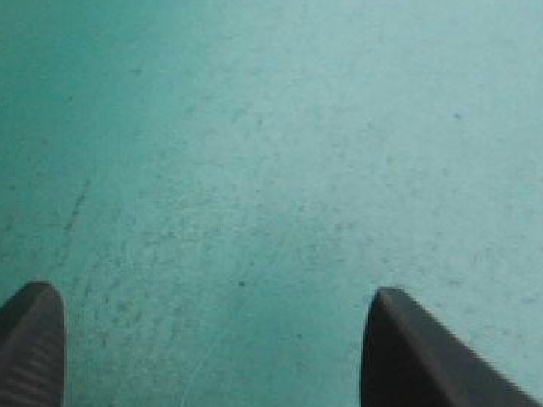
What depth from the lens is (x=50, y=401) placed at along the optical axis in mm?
114

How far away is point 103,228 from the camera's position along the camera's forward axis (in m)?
0.319

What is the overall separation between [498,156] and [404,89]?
0.158 ft

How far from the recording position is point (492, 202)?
321 mm

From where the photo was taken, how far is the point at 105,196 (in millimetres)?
320

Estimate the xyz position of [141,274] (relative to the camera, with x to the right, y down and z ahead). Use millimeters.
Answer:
(-56, 31, 317)

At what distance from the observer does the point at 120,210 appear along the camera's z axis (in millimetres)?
319

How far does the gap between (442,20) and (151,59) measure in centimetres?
13.0

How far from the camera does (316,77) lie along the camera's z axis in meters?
0.327

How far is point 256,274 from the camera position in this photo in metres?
0.317

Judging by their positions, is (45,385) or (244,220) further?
(244,220)

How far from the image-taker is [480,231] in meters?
0.320

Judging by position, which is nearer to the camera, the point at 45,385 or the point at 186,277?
the point at 45,385

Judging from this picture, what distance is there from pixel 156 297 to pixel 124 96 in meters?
0.090

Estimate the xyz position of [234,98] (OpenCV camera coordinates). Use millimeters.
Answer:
(-16, -47, 325)

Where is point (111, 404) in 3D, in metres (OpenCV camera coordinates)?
(-0.067, 0.083, 0.311)

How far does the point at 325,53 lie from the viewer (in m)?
0.328

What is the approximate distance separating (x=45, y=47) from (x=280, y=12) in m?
0.109

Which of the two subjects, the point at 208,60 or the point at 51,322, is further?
the point at 208,60

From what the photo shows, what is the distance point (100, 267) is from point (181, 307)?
0.039 m

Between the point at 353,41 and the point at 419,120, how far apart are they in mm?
45
